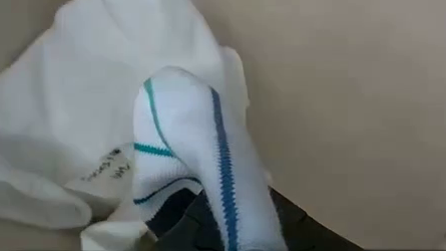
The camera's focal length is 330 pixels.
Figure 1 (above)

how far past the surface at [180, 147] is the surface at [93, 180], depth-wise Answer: 8.1 centimetres
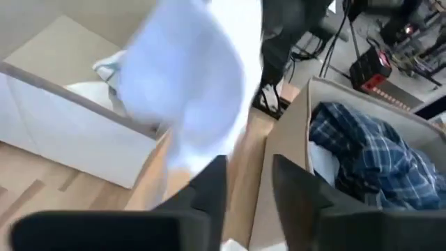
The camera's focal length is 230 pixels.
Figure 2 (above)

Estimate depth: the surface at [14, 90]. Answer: 21.5 centimetres
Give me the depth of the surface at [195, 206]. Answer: 6.1 centimetres
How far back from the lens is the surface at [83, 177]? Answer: 36.4 centimetres
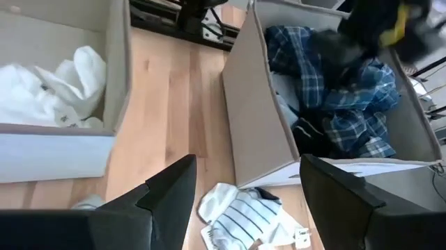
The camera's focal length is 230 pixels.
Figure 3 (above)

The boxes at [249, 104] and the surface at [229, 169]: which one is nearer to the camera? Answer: the boxes at [249, 104]
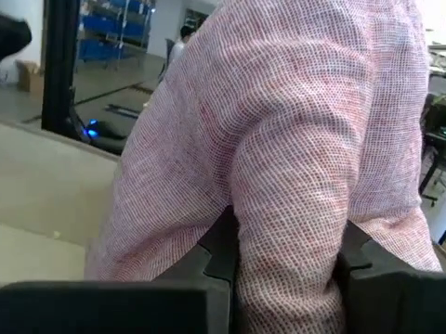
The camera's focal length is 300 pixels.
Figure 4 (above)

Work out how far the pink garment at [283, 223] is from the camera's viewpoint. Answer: 7.3 centimetres
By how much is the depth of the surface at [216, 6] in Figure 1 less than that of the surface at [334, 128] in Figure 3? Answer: 14.5 centimetres
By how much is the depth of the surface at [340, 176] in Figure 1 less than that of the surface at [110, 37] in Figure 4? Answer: 406.1 centimetres
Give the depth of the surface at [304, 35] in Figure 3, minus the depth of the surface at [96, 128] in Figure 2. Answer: 14.6 centimetres
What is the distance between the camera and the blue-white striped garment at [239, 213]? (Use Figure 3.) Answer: 39.9 centimetres
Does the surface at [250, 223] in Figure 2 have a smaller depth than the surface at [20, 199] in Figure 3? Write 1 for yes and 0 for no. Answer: 0
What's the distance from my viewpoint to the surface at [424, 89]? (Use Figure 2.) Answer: 320.7 centimetres
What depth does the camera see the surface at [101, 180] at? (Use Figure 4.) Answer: 52.2 centimetres
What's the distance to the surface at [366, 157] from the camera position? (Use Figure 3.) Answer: 36.5 centimetres
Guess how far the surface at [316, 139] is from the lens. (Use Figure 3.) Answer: 38.6 centimetres
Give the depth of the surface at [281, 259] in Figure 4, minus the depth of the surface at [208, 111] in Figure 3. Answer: -41.5 centimetres
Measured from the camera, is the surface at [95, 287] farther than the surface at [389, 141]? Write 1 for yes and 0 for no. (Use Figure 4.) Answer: 0
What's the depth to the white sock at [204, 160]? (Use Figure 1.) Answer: 9.1 centimetres
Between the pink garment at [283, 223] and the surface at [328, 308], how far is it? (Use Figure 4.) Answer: 2.2 centimetres
